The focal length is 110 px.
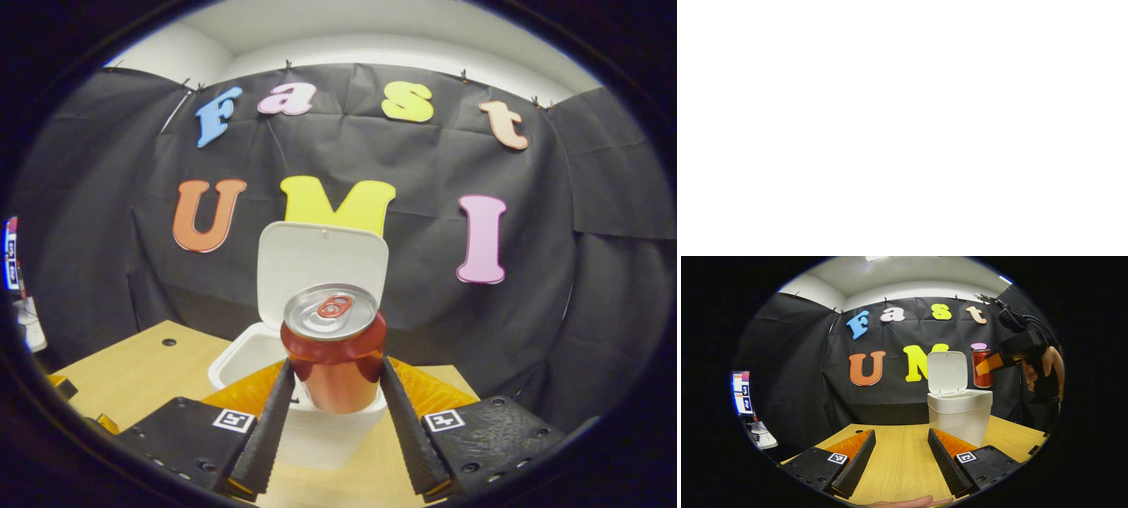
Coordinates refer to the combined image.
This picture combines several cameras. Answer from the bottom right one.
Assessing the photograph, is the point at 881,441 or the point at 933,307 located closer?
the point at 881,441

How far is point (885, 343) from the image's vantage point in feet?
2.612

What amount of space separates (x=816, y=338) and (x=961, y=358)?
1.069 meters

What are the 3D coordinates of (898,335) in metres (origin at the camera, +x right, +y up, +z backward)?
(-0.037, 0.438, -0.791)

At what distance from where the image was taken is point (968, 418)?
0.258 metres

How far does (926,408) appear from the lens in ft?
2.439

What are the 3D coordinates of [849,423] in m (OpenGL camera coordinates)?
(-0.431, -0.349, -0.761)

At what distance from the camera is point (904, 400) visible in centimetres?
75.0

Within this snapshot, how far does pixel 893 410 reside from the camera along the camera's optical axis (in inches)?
29.63

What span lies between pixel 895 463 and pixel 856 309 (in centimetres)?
139.6

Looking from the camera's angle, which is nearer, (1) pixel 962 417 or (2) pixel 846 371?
(1) pixel 962 417

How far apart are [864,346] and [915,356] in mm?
408

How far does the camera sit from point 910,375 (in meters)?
0.764

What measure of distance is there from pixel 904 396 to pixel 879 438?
35.7 cm

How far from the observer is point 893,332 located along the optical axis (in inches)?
31.29

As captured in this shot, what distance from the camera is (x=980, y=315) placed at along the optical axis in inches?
25.05

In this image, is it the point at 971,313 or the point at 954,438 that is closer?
the point at 954,438
